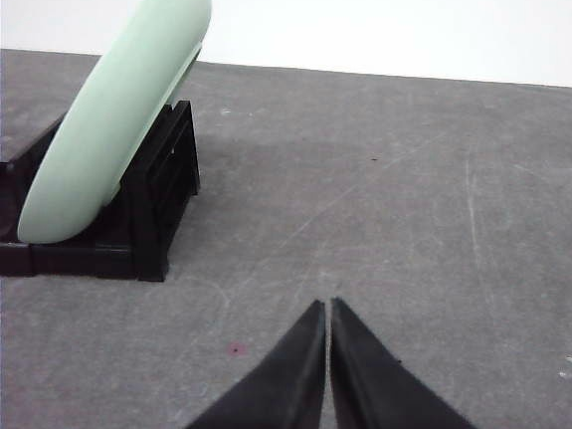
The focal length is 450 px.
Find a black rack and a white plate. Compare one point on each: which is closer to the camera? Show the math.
Black rack: at (124, 245), depth ≈ 28.1 cm
White plate: at (131, 83), depth ≈ 20.8 cm
Compare the depths: 20.8 < 28.1
Answer: white plate
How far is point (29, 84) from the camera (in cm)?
56.3
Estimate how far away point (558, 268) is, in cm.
33.0
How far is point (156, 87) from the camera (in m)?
0.222
